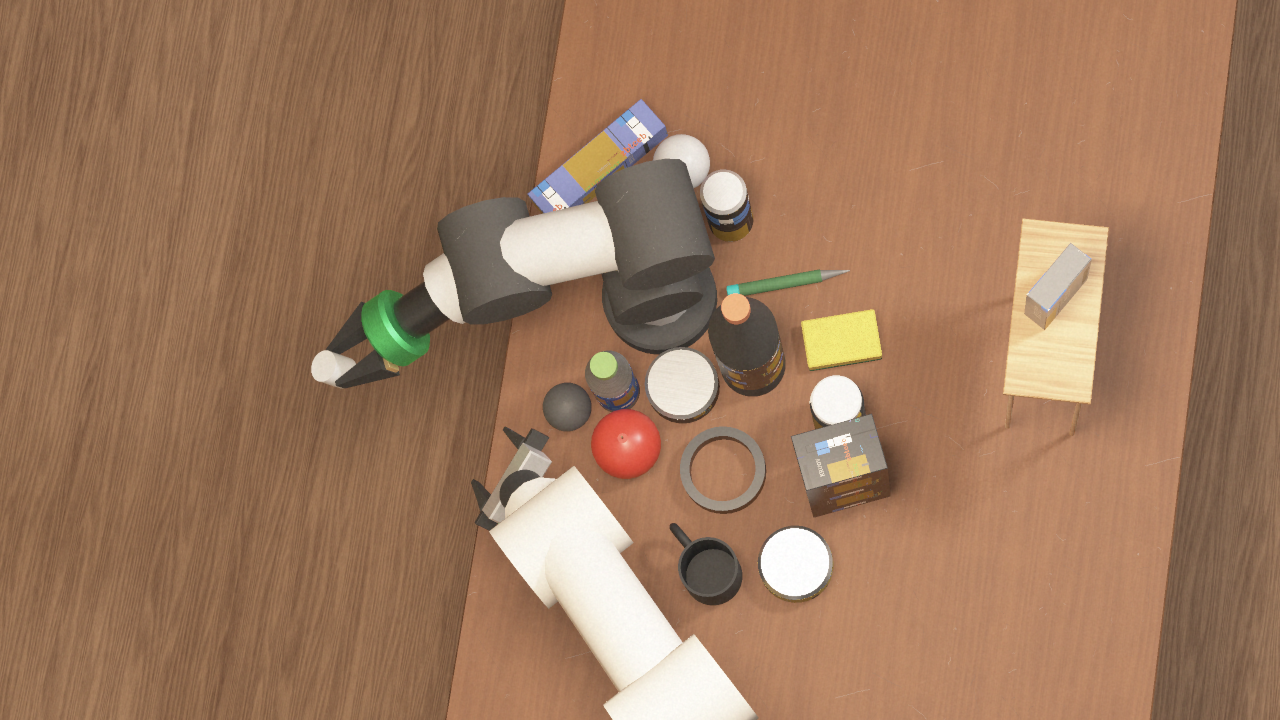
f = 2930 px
From the camera, how far is the bottle at [747, 345], in m? Leave out the unit. Answer: 3.19
Could you check which is nearer to the camera, the can at [682, 385] or point [436, 249]? Answer: can at [682, 385]
I'd like the distance from the camera to point [8, 242]. I need it in m. Leave out the unit. Answer: 4.24
